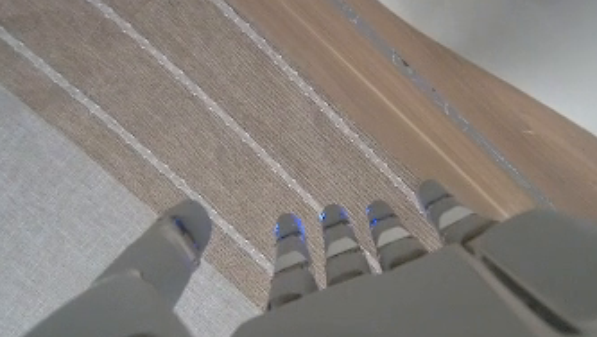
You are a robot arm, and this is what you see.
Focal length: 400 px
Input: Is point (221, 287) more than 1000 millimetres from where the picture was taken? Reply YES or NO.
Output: NO
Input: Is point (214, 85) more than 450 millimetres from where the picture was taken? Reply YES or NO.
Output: YES
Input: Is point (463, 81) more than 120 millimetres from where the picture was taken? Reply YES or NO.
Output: YES
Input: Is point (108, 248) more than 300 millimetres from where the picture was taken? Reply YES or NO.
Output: YES
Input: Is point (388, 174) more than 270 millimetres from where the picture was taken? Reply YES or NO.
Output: YES
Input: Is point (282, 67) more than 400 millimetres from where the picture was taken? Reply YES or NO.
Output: YES
